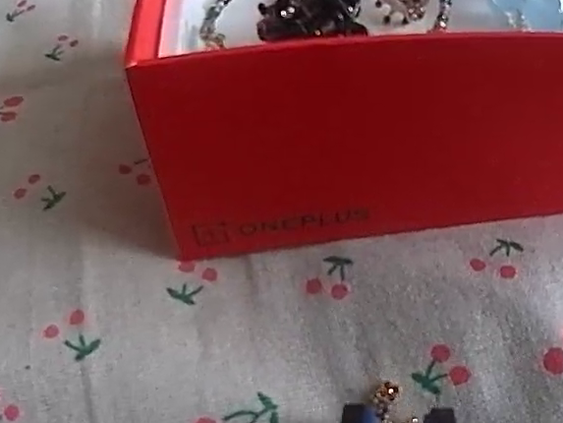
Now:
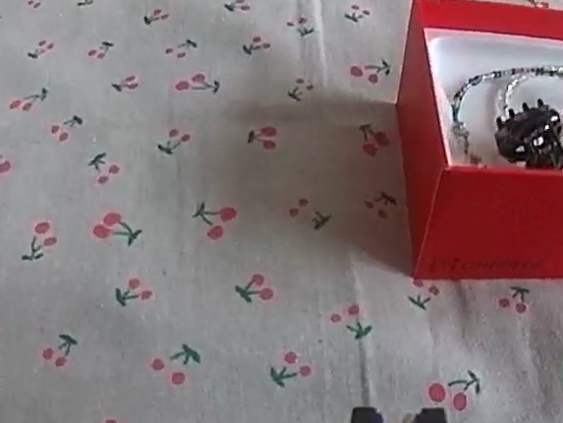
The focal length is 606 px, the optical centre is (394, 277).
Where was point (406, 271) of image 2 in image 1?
[168, 252]
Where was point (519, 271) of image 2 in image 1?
[331, 229]
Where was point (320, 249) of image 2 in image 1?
[46, 237]
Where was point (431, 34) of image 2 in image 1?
out of view
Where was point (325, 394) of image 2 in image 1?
out of view
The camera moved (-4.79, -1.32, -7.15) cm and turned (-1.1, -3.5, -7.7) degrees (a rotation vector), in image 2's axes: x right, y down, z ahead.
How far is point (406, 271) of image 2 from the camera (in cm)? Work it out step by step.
In image 1: (168, 252)
Lens distortion: too large to triangulate
Estimated depth ≈ 20.8 cm
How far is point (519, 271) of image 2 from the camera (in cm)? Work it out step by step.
In image 1: (331, 229)
Lens distortion: small
Corrected for the turn = (331, 229) rotated by (1.1, 3.5, 7.7) degrees = (376, 212)
Shift in x = 376 - 519 = -143 px
Pixels from centre = 376 - 394 = -18 px
Depth = (focal length · move right - pixels from centre · move ahead) / shift = (606 · (-4.79) - (-18) · (-7.15)) / (-143) = (-2902.74 - 128.7) / (-143) = -3031.44 / (-143) = 21.2 cm
